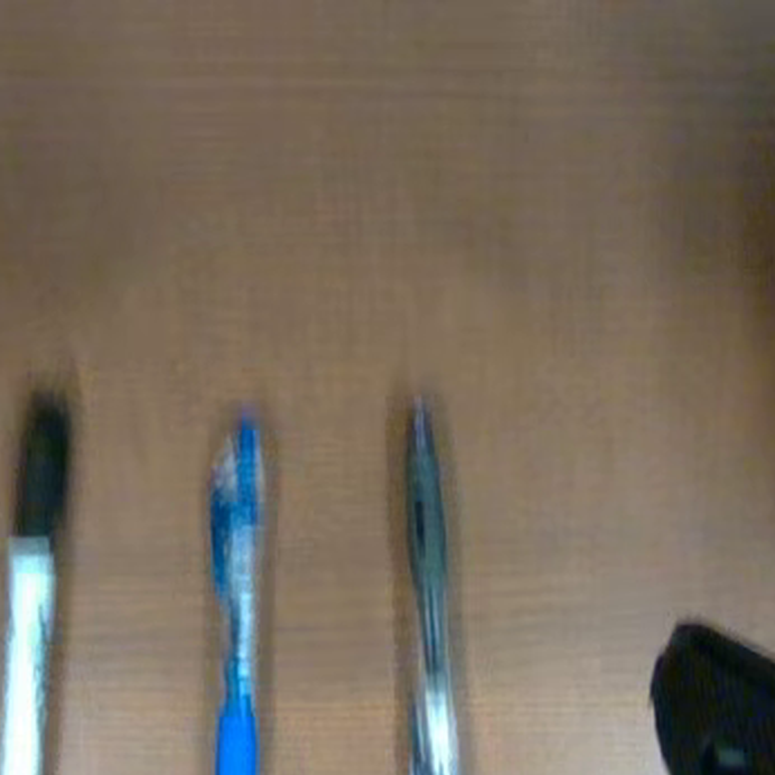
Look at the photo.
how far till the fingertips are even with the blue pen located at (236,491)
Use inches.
roughly 4.6 inches

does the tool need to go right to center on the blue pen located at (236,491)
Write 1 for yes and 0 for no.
0

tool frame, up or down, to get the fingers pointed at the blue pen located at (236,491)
down

